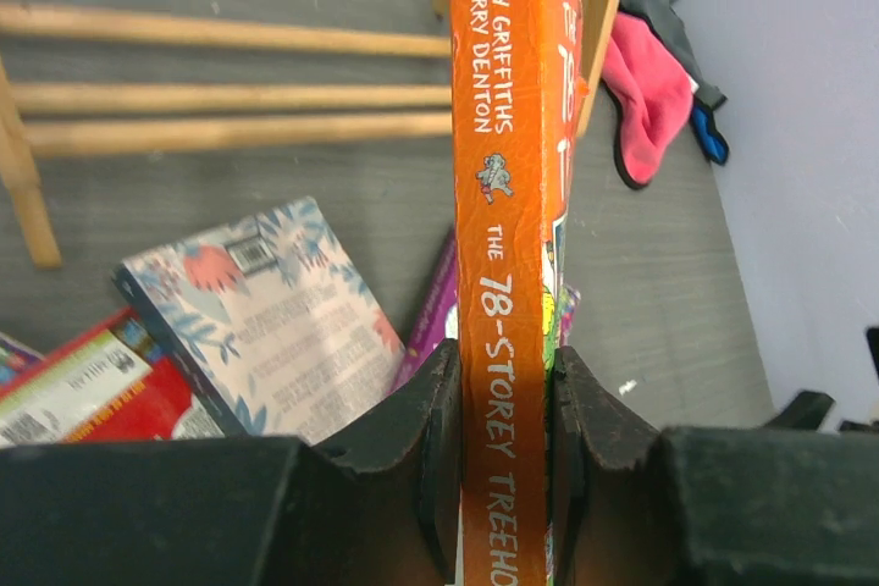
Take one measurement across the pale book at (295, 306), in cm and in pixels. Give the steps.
Physical size ≈ 12.7 cm
Opposite edges: (187, 372), (356, 269)
Apparent size = √((356 - 187)² + (372 - 269)²) = 198 px
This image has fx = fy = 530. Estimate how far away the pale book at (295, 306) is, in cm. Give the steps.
Distance = focal length · physical size / apparent size = 530 · 12.7 / 198 = 34.0 cm
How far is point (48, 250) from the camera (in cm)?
27.3
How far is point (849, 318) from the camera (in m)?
0.656
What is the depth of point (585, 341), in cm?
53.0
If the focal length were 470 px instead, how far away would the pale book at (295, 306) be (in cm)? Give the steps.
Distance = focal length · physical size / apparent size = 470 · 12.7 / 198 = 30.1 cm
